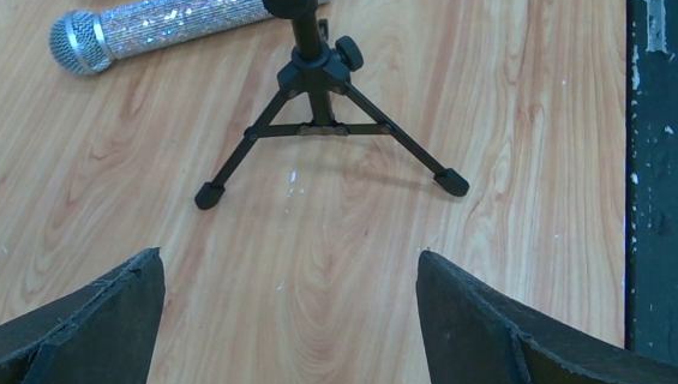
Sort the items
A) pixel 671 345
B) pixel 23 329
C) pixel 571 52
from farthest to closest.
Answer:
pixel 571 52, pixel 671 345, pixel 23 329

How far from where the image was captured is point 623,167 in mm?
346

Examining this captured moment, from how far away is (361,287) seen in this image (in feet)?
1.06

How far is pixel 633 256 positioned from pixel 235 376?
24.5cm

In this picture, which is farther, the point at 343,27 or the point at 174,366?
the point at 343,27

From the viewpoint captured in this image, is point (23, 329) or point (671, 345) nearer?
point (23, 329)

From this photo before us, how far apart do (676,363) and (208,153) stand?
12.37 inches

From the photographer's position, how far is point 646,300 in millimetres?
305

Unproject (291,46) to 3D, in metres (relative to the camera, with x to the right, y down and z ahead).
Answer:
(-0.040, -0.118, 0.420)

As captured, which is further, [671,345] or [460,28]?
[460,28]

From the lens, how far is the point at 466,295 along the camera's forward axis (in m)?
0.11

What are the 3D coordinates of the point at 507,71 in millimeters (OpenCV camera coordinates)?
(120, -87, 388)

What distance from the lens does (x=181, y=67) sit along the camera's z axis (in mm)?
420

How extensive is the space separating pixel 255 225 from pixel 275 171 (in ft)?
0.14

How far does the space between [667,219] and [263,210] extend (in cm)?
24.9

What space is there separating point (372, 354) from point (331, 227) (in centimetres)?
8.5

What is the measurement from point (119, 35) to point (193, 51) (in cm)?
6.0

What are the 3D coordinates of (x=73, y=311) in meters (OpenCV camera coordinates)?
(-0.049, 0.022, 0.092)

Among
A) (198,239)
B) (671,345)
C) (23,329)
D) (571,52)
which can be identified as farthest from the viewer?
(571,52)

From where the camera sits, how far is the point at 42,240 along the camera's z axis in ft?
1.17

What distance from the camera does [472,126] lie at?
0.37m

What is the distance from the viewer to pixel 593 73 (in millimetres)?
380

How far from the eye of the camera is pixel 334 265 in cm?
33.1
